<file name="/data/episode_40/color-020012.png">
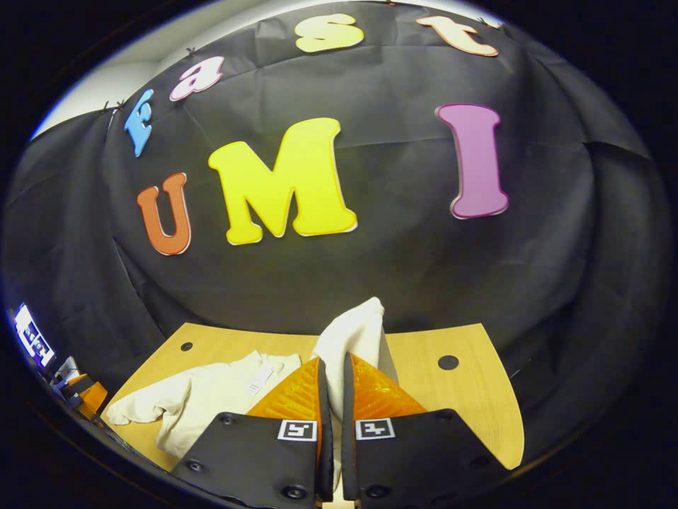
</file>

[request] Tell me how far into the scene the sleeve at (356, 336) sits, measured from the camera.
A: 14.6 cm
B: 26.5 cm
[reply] A
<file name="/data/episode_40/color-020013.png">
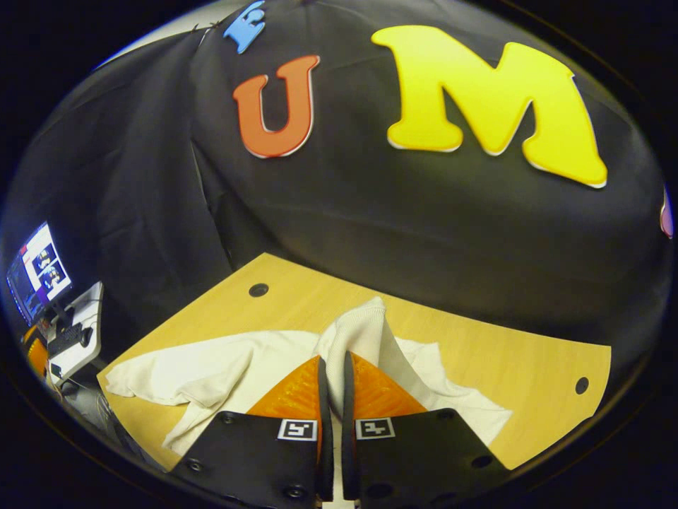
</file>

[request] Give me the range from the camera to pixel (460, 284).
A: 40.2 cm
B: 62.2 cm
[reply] A
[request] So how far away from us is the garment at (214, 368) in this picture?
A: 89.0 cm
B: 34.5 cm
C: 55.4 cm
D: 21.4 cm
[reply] B
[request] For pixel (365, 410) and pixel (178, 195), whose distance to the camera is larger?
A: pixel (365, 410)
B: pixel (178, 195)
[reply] B
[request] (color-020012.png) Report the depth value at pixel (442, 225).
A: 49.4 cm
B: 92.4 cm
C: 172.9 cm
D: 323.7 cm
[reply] A
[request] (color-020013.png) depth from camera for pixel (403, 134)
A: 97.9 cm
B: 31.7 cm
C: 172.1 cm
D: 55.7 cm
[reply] B
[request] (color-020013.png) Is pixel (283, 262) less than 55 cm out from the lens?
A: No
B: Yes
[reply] A
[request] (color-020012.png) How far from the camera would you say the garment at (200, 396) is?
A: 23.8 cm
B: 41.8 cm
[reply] B
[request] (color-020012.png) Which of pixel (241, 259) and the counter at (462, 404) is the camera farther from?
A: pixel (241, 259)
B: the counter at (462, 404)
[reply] A
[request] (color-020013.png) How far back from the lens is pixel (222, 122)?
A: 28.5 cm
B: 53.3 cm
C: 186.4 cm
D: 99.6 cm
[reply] B
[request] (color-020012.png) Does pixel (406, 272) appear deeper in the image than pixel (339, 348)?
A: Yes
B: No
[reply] A
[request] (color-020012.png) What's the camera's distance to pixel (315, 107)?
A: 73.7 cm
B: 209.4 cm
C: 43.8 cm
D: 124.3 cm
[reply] C
